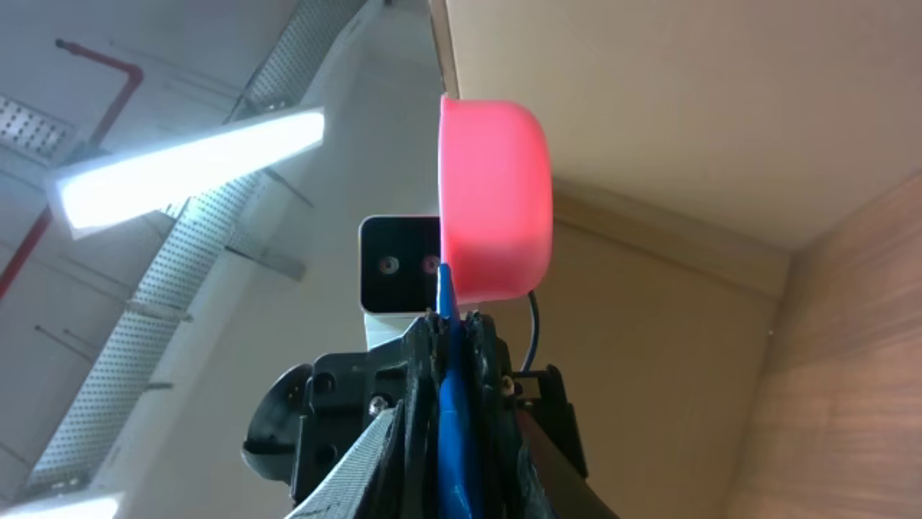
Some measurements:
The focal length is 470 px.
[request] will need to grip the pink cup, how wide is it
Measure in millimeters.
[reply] 36 millimetres
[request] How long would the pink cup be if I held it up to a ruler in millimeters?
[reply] 65 millimetres
